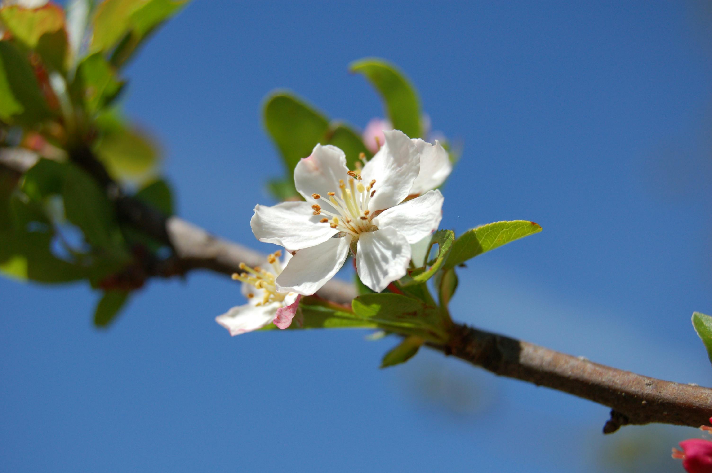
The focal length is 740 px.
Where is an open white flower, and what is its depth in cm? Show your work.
Position in the image: (351, 217)
Edge pixels: (263, 241), (438, 191)
Size in the image = sqrt((438 - 263)**2 + (241 - 191)**2) = 182 px
Actual size ~ 3.7 cm
Distance = focal length * actual size / size in the image = 740 * 3.7 / 182 = 15.0 cm
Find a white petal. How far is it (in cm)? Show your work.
Position in the image: (290, 225)
Edge pixels: (250, 220), (335, 232)
Size in the image = sqrt((335 - 250)**2 + (232 - 220)**2) = 86 px
Actual size ~ 1.8 cm
Distance = focal length * actual size / size in the image = 740 * 1.8 / 86 = 15.5 cm
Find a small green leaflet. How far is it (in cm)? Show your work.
Position in the image: (487, 239)
Edge pixels: (445, 262), (534, 222)
Size in the image = sqrt((534 - 445)**2 + (262 - 222)**2) = 98 px
Actual size ~ 1.9 cm
Distance = focal length * actual size / size in the image = 740 * 1.9 / 98 = 14.3 cm
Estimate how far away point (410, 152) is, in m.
0.147
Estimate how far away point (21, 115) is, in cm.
21.8
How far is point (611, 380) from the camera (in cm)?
15.2
